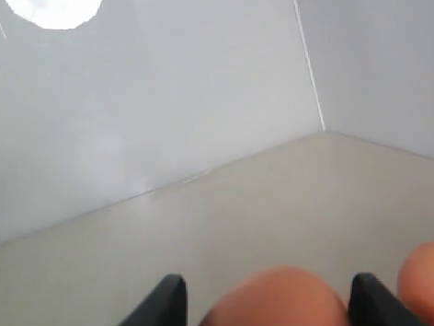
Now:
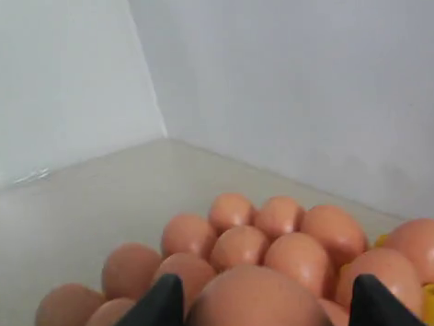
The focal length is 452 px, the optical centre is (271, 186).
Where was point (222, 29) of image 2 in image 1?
out of view
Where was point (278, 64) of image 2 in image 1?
out of view
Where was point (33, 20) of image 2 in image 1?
[198, 12]
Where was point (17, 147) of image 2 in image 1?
[182, 145]
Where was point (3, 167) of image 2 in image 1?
[169, 164]
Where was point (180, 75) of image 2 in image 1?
[351, 59]
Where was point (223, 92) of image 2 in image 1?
[413, 74]
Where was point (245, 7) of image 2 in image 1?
out of view
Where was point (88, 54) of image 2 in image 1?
[249, 45]
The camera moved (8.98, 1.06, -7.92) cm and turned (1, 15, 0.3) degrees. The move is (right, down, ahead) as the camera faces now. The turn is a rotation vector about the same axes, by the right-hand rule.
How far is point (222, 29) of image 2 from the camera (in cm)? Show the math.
Same point in image 1: out of view, so can't triangulate
Estimated depth ≈ 57.5 cm
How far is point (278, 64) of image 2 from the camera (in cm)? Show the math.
Same point in image 1: out of view, so can't triangulate
Estimated depth ≈ 50.7 cm
